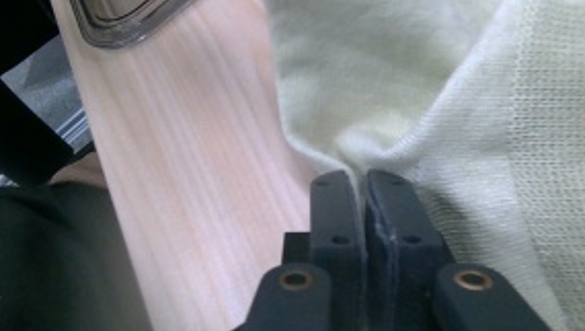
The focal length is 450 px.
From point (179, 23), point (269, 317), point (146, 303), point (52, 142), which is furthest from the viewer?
point (52, 142)

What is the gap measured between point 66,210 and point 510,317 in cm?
25.6

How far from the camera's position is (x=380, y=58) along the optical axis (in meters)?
0.115

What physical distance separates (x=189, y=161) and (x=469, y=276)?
0.106 meters

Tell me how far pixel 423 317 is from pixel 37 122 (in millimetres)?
461

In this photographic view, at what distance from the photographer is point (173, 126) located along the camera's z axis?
0.163m

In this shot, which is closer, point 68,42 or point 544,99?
point 544,99

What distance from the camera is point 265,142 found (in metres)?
0.142

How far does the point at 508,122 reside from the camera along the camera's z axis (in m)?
0.088

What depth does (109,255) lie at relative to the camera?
0.226 m

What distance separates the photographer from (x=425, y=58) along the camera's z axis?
110 millimetres

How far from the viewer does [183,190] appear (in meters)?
0.148

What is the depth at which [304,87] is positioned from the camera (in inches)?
4.77

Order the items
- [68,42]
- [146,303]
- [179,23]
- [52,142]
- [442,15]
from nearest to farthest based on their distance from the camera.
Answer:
[442,15]
[146,303]
[179,23]
[68,42]
[52,142]

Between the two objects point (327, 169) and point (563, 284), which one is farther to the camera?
point (327, 169)

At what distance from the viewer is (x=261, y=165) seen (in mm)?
138

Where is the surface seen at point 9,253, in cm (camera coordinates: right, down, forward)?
(-13.5, 4.2, 21.7)

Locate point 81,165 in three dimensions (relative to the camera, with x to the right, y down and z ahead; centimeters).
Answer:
(-13.9, 0.0, 30.1)

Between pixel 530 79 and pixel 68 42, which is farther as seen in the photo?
pixel 68 42

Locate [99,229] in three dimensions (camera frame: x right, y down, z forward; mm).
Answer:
(-103, 34, 243)

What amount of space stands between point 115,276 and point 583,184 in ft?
0.661
